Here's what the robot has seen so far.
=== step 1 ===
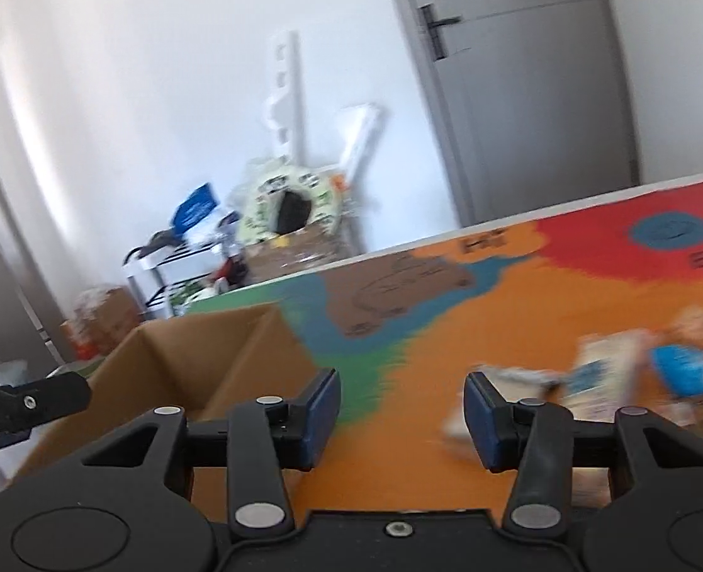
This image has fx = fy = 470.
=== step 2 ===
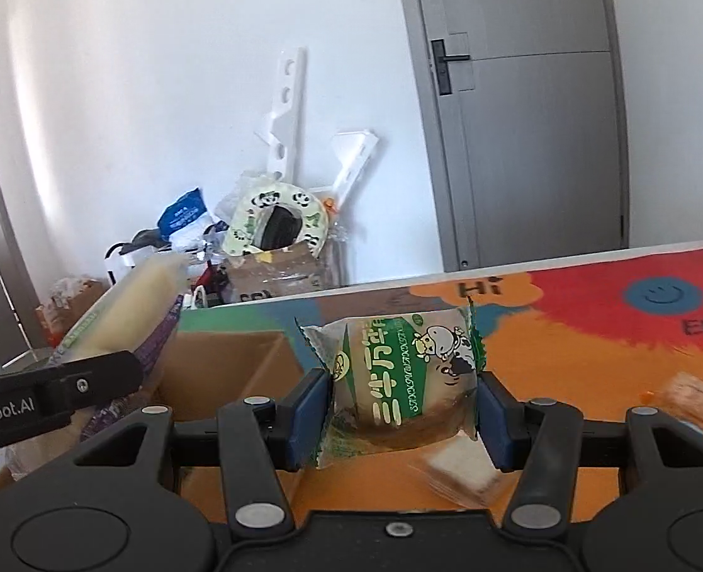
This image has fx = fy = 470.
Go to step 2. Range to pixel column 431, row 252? ~79.6 inches
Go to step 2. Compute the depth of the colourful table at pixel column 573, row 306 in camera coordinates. ~18.1 inches
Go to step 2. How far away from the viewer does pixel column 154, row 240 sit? ~83.0 inches
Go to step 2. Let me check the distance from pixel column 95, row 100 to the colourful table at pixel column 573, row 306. ~92.4 inches
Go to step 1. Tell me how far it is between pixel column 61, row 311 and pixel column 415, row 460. ~112.7 inches
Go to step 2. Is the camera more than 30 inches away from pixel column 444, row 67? yep
